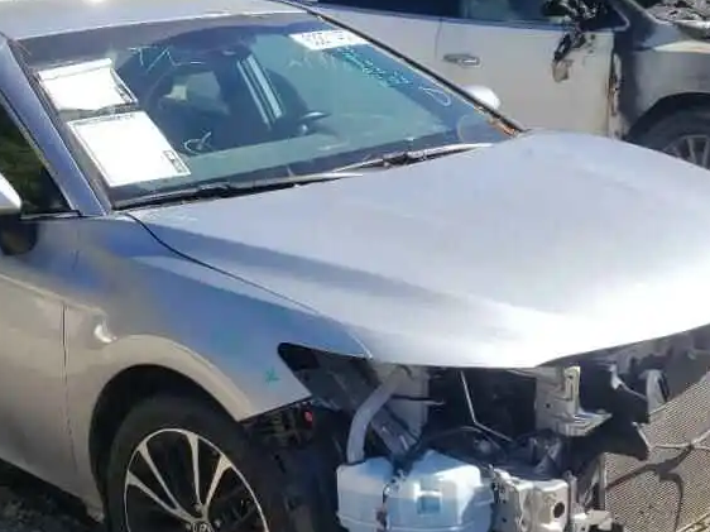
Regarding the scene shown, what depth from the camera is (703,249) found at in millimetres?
3294

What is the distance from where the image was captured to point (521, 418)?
304 cm

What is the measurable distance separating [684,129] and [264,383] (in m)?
5.30

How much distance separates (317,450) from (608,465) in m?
0.69

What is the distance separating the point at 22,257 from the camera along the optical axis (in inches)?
147

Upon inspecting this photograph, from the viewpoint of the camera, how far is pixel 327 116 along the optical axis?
13.8ft

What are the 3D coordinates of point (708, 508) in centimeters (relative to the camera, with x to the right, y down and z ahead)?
(94, 64, 335)

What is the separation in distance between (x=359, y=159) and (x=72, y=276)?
0.96m

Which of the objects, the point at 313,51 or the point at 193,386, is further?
the point at 313,51

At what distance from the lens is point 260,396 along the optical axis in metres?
3.01

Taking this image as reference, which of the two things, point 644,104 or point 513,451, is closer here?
point 513,451

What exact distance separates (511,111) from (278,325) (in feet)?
17.8

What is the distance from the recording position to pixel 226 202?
358cm

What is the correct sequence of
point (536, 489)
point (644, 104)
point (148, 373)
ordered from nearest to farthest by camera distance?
point (536, 489) < point (148, 373) < point (644, 104)

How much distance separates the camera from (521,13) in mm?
8165

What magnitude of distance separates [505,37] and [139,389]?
17.2ft

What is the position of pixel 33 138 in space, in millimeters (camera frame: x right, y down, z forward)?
(-949, -374, 3804)

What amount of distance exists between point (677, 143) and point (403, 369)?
5.21 m

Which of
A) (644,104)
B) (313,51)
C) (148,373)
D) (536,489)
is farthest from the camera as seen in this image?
(644,104)

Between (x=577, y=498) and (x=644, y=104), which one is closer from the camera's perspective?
(x=577, y=498)

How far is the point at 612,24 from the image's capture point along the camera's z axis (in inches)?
310

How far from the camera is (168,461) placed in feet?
11.0

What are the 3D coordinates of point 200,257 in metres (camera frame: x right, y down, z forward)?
(-0.40, -0.02, 3.29)
